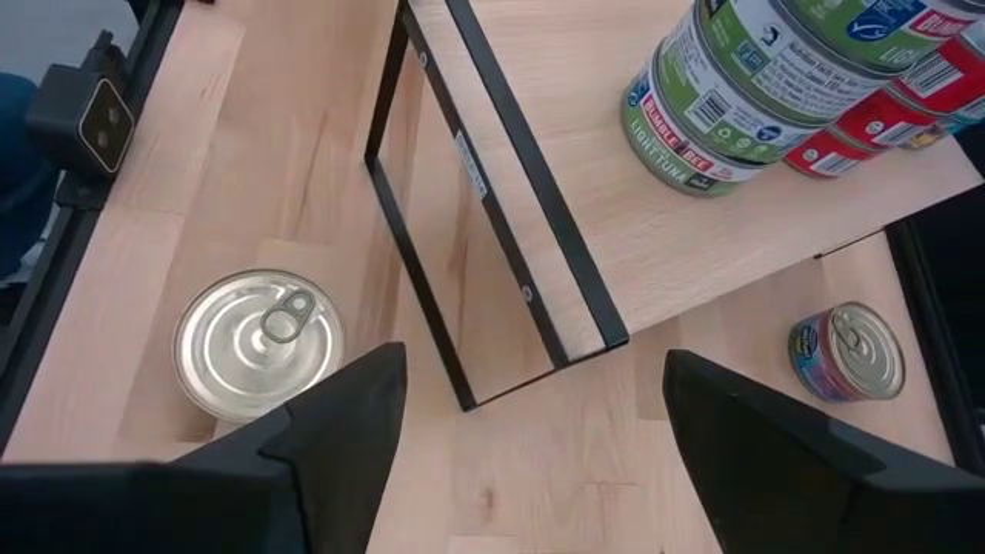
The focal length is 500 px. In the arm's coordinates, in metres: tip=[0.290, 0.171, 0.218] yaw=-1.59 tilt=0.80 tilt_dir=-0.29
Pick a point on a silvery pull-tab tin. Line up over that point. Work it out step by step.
Silvery pull-tab tin: pixel (257, 340)
Spot straight below the gripper: (417, 449)
Offset right in the picture ≈ -0.093 m
Offset up in the picture ≈ 0.048 m
Picture right, in the arm's axes = (cos(yaw), sin(yaw)) = (cos(-1.59), sin(-1.59)) = (-0.019, -1.000)
Picture up, in the arm's axes = (-sin(yaw), cos(yaw)) = (1.000, -0.019)
Move = offset right * picture right + offset up * picture up = -0.093 * (-0.019, -1.000) + 0.048 * (1.000, -0.019) = (0.050, 0.092) m
New position = tip + move = (0.290, 0.171) + (0.050, 0.092) = (0.340, 0.263) m
Length of the move = sqrt(0.050^2 + 0.092^2) = 0.105 m
Lined up to begin with (within 0.02 m)? 0.105 >= 0.02, so no
